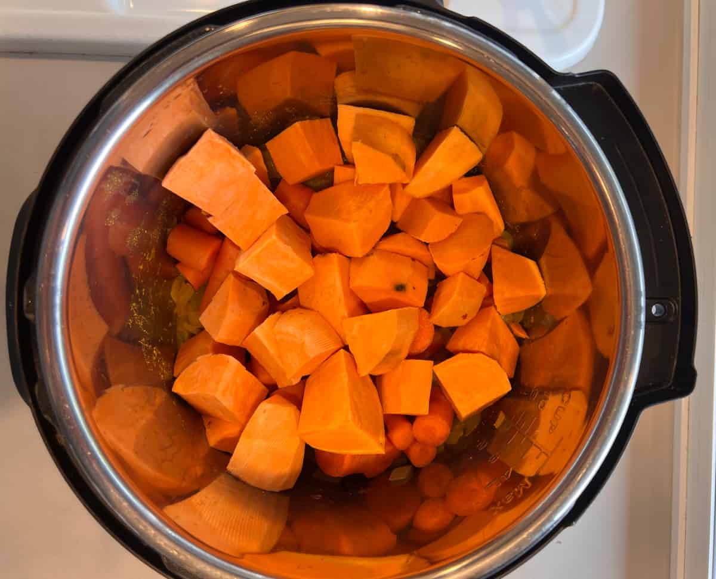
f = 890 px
the orange sweet potato cube located at (341, 409) z-depth	373 millimetres
breadth of the orange sweet potato cube located at (341, 409)	36 millimetres
